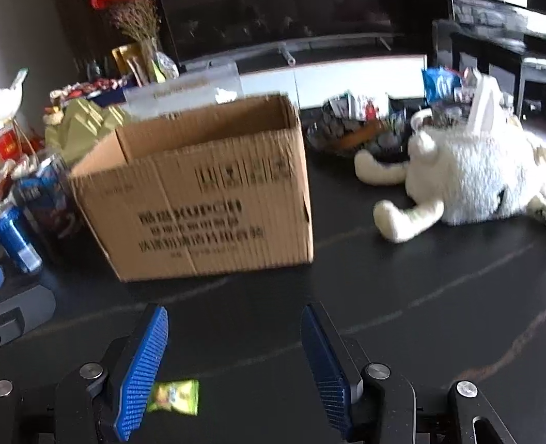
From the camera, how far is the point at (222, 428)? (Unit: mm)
215 millimeters.

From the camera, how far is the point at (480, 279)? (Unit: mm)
288 millimeters.

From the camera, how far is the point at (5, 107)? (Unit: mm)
404 millimeters.

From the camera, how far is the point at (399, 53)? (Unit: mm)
1285 millimeters.

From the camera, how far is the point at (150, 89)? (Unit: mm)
474 millimeters.

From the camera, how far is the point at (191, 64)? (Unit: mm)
1488 millimeters.

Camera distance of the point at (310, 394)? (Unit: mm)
232 millimeters.

